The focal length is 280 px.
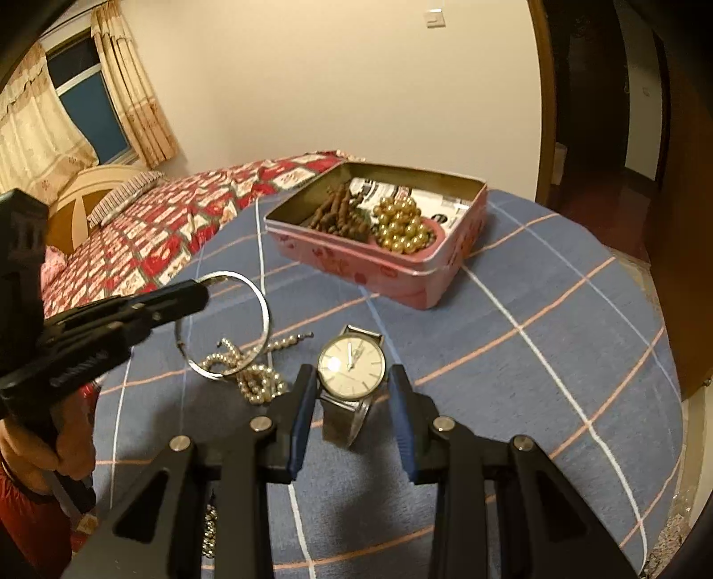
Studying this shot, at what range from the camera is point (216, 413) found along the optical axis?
185 millimetres

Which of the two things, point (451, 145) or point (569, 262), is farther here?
point (451, 145)

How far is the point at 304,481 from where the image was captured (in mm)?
138

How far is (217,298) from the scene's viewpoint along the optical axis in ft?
0.93

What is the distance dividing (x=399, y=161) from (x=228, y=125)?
58.44 inches

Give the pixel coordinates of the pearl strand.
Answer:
[259, 379]

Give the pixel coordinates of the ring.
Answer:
[263, 307]

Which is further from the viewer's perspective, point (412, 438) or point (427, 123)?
point (427, 123)

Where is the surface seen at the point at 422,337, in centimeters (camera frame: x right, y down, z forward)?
(5.4, 2.5, 19.2)

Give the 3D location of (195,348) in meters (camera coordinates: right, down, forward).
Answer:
(-0.151, 0.044, 0.238)

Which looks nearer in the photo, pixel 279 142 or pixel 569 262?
pixel 569 262

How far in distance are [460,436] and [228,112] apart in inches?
95.57

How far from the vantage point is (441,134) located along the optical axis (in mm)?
1108

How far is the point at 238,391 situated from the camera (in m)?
0.20

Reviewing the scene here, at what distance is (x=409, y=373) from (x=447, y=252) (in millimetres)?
92

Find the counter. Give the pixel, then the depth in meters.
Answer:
(557, 339), 0.155 meters

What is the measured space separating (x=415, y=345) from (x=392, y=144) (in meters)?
1.44

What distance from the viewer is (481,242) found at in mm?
243

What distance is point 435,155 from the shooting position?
47.82 inches

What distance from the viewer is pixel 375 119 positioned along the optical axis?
3.999ft
